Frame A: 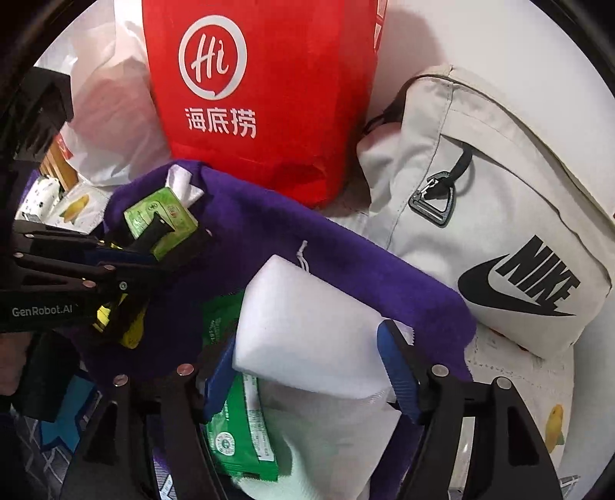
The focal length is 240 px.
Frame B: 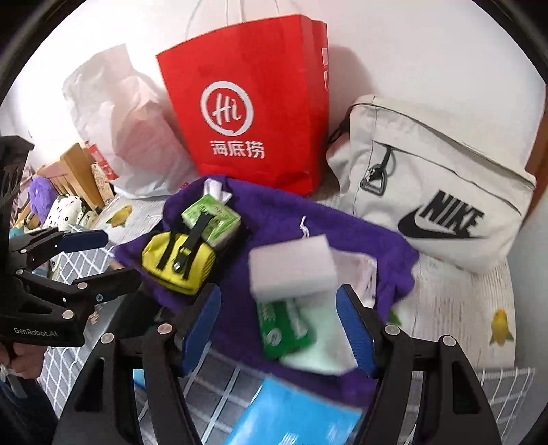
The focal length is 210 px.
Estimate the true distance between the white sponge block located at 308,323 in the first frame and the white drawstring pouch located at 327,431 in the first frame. Looks like 5.7cm.
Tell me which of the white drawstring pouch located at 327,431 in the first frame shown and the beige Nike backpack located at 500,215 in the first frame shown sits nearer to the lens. Should be the white drawstring pouch.
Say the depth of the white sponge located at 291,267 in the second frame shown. About 19.4cm from the camera.
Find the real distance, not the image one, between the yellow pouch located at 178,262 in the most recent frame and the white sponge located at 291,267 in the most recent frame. Somewhere around 15.3cm.
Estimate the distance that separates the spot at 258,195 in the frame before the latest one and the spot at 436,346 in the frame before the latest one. Just about 19.0cm.
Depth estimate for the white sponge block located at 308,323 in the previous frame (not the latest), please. Looks like 10.0cm.
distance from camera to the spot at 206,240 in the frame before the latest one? Its depth is about 18.6cm.
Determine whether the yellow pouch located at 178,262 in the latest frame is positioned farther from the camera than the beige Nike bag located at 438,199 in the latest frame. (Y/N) Y.
